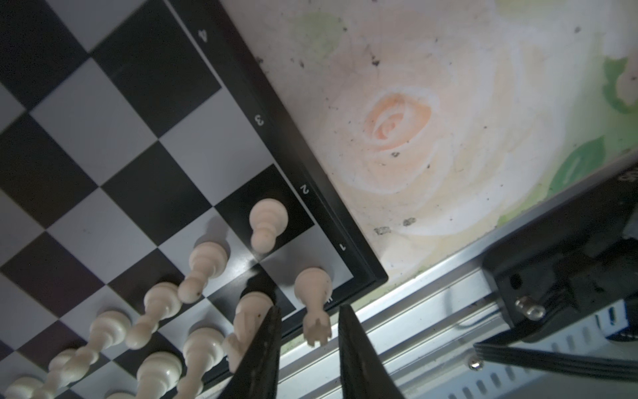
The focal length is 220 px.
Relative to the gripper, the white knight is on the left.
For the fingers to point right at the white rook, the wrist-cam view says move up.
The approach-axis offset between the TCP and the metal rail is 4 cm.
